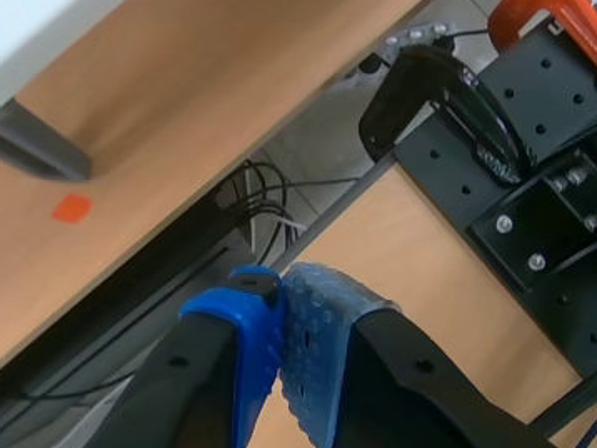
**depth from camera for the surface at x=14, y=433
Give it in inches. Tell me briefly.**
It's 30.7 in away.

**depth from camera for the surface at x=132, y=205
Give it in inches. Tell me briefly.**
It's 17.5 in away.

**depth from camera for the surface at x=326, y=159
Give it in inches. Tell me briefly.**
It's 46.8 in away.

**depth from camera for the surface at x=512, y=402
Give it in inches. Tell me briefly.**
It's 16.7 in away.

